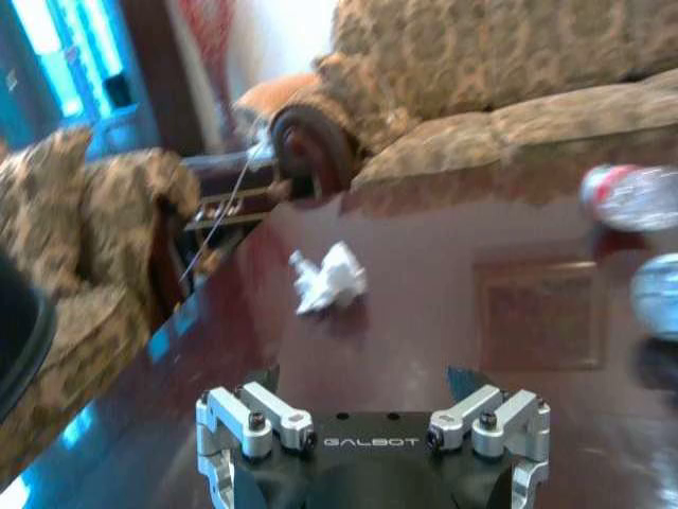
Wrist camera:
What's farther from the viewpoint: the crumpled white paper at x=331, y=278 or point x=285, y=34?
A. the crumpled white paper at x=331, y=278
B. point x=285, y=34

B.

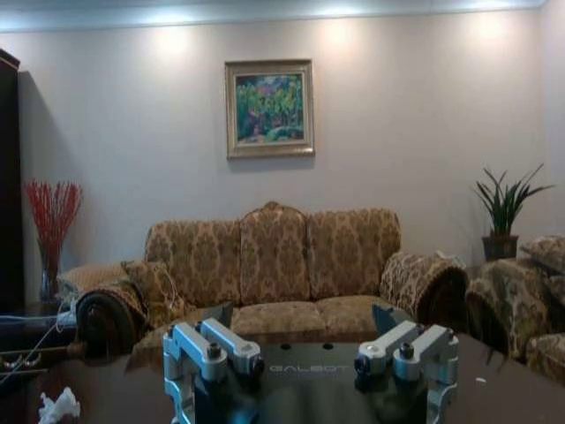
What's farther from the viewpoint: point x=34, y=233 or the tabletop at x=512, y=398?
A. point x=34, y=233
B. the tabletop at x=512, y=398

A.

